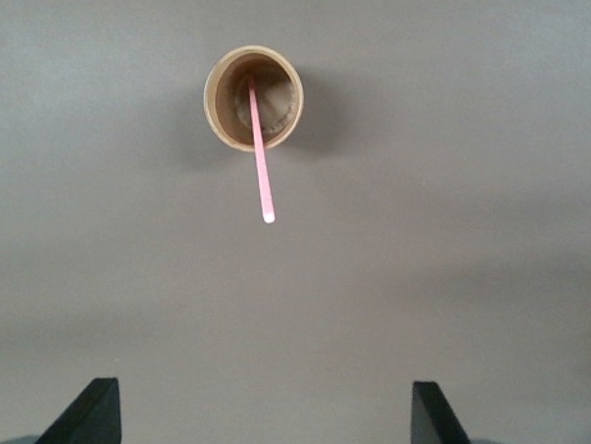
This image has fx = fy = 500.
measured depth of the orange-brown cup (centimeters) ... 51.1
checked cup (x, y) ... No checked cup in view.
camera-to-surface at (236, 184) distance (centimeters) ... 53.8
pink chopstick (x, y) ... (259, 158)
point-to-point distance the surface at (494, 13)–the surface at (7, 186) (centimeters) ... 55.0
